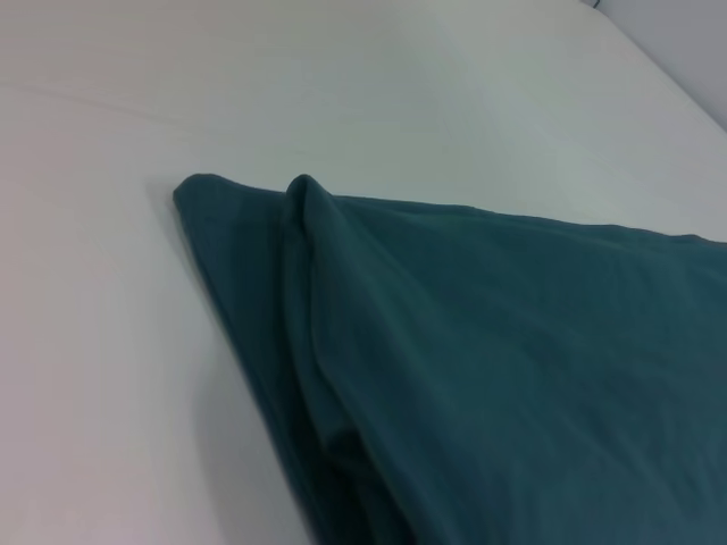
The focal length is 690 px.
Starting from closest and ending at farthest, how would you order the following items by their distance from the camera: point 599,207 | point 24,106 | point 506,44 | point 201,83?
point 24,106, point 201,83, point 599,207, point 506,44

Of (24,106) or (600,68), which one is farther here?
(600,68)

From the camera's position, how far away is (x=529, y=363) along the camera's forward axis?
30.8 cm

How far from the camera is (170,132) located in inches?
12.92

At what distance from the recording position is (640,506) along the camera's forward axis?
270mm

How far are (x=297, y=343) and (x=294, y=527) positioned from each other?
70 millimetres

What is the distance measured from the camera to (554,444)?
0.890 ft

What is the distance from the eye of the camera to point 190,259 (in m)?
0.274

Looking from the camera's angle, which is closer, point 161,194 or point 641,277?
point 161,194

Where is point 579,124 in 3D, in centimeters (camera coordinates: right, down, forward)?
(20.6, -14.2, 64.5)

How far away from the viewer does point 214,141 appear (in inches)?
13.35

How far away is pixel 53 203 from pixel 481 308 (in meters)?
0.186

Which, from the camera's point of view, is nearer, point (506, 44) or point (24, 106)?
point (24, 106)

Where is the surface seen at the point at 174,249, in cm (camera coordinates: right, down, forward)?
(-7.2, -1.1, 27.4)

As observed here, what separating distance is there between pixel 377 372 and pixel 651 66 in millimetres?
913

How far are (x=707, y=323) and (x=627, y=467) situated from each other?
186 mm

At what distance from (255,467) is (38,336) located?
79mm

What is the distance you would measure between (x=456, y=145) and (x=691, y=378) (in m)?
0.208

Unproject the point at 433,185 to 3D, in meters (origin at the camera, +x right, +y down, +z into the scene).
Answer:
(0.046, -0.055, 0.415)

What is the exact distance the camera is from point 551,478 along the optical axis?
25.6 centimetres

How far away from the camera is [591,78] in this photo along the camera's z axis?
78.6 cm

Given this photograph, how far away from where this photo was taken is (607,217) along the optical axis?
51.4 centimetres

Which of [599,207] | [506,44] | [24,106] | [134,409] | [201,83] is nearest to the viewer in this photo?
[134,409]
